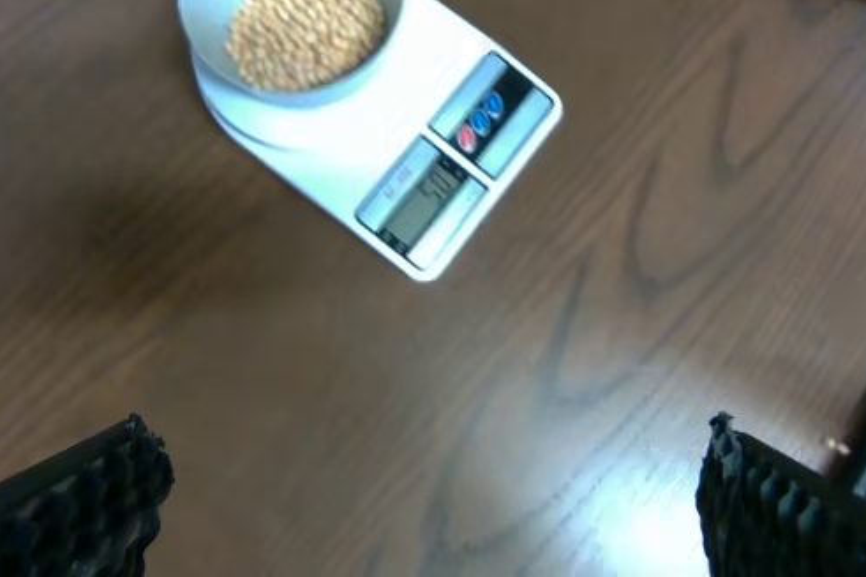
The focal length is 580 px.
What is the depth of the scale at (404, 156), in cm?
38.1
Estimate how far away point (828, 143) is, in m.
0.39
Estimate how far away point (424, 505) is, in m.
0.34
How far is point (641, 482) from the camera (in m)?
0.35
